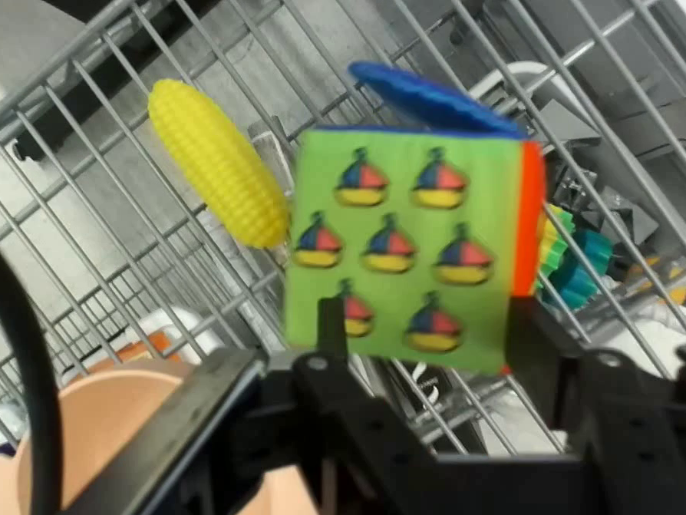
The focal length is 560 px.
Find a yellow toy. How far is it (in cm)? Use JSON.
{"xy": [227, 173], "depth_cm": 25.7}
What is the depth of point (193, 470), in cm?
9.1
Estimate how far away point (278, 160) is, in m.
0.86
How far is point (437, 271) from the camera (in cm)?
17.4
